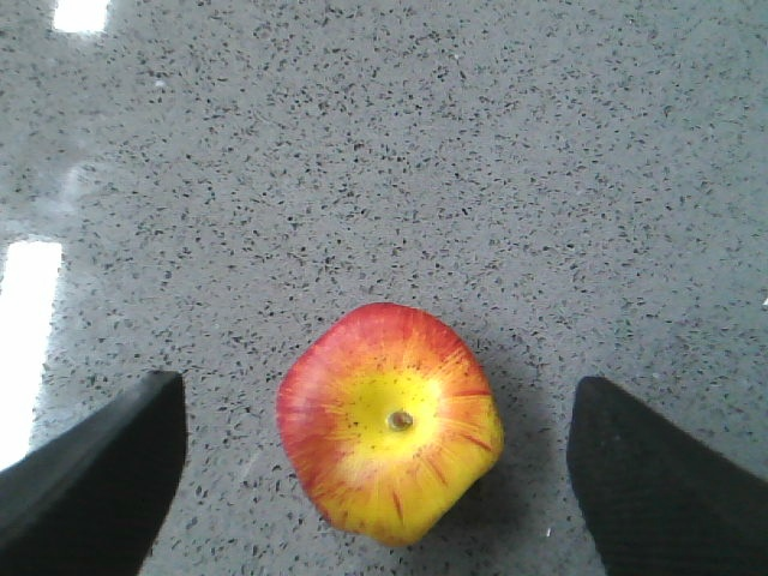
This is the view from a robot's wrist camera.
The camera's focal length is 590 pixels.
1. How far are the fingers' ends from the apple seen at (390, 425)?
About 0.049 m.
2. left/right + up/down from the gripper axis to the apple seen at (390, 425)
Right: 0.003 m / down: 0.030 m.
